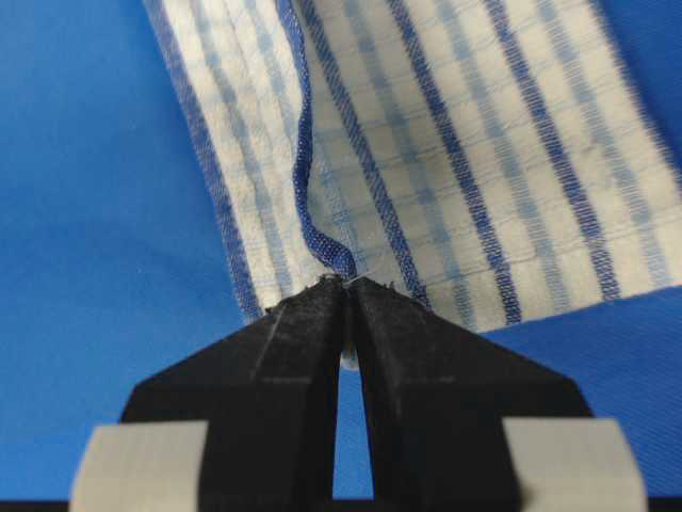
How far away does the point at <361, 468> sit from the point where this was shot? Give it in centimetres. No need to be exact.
~22cm
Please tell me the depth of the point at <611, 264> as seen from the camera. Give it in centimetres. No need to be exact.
~20cm
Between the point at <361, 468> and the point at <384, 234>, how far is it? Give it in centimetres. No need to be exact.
~7cm
